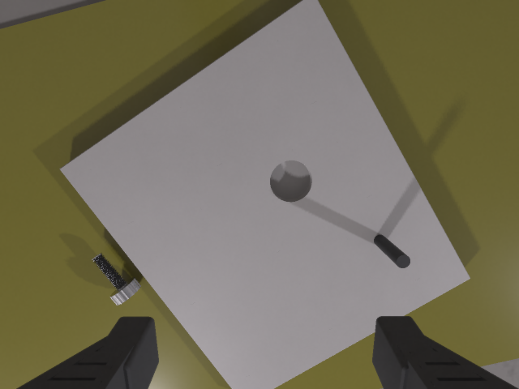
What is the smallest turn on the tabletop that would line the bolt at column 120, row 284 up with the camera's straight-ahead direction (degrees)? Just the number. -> 30
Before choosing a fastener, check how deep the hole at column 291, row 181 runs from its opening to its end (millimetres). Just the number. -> 9
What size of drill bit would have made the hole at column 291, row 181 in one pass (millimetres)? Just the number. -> 27
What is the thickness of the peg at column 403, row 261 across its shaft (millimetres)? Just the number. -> 8
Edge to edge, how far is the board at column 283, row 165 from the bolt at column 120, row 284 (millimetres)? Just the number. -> 7
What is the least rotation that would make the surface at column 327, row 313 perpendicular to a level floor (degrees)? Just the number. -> 90
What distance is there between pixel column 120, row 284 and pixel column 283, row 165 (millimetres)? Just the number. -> 134
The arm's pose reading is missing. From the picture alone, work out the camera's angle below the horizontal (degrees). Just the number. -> 78
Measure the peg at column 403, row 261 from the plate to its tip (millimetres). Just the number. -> 35
